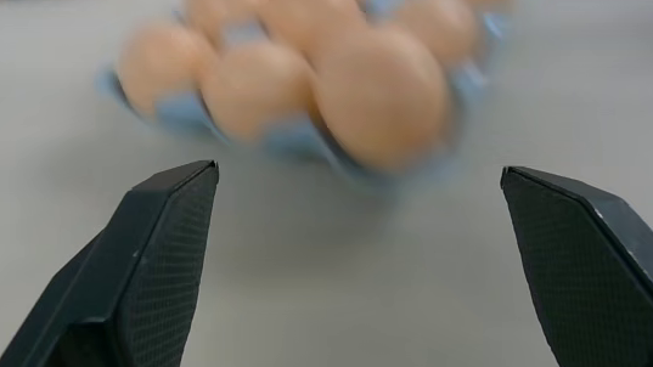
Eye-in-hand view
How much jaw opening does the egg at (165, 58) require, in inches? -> 1.4
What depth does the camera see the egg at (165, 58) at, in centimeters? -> 17.7
